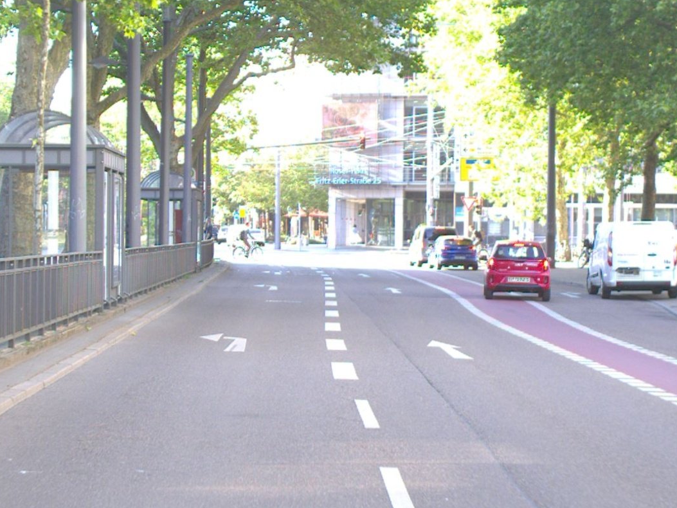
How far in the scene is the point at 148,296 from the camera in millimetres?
40461

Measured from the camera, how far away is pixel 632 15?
6180 cm

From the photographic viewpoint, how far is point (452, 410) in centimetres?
2009

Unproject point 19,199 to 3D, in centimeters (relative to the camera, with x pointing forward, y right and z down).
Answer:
(4031, -587, -100)

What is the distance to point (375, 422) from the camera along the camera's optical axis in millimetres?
18542

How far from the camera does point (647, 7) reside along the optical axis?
61.1 meters

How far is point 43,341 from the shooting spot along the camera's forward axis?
25008 millimetres

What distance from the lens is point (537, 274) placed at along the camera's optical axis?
5421 cm

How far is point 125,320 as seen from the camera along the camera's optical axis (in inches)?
1324

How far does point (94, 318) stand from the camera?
30.7 meters
